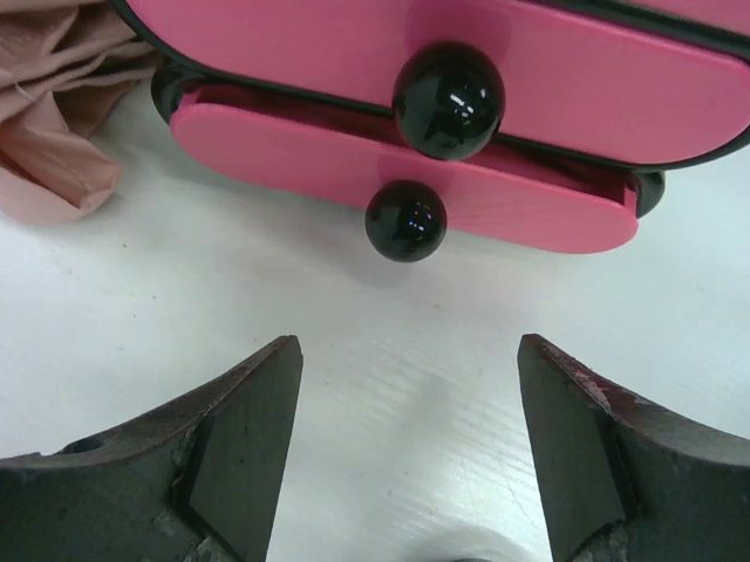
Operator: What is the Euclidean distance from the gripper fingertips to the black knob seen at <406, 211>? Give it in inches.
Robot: I estimate 2.0 in.
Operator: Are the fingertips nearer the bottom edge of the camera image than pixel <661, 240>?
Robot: Yes.
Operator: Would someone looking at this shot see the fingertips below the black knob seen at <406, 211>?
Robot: Yes.
